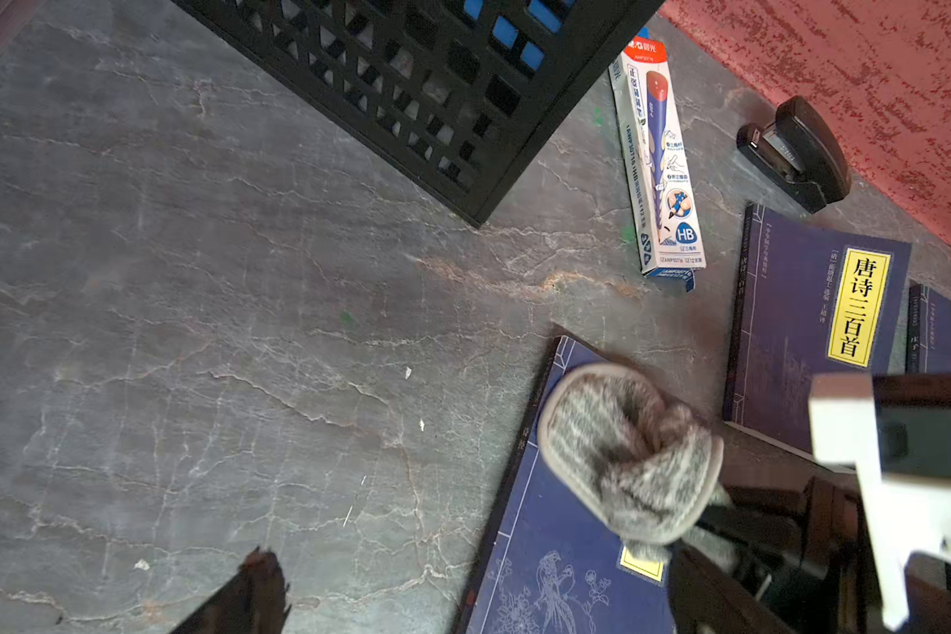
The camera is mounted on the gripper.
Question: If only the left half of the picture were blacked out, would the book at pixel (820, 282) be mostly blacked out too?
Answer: no

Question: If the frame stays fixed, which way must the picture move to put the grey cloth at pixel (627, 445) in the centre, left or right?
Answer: left

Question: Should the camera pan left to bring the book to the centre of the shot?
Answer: no

